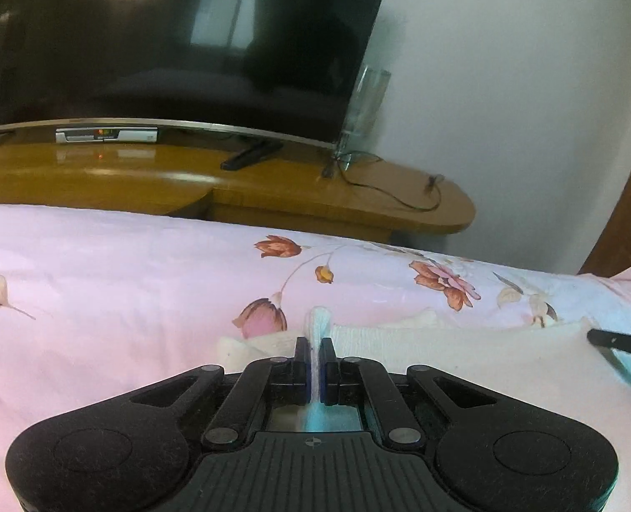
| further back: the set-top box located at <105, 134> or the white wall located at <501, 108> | The white wall |
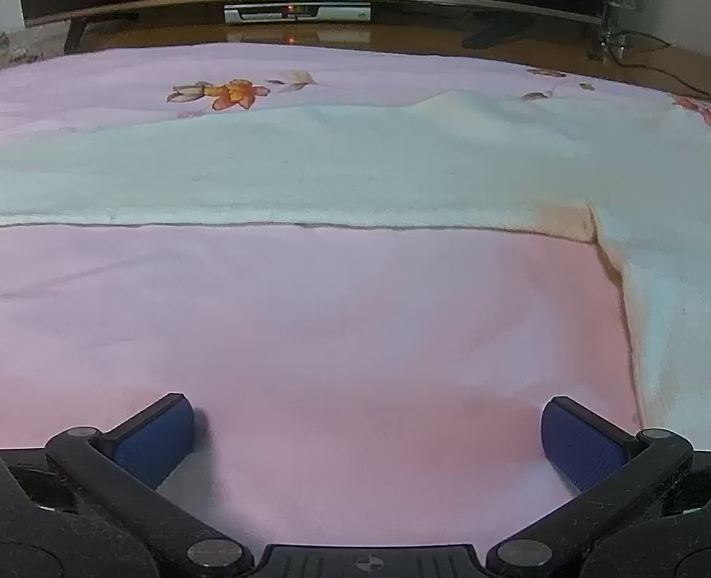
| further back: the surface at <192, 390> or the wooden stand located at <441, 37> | The wooden stand located at <441, 37> |
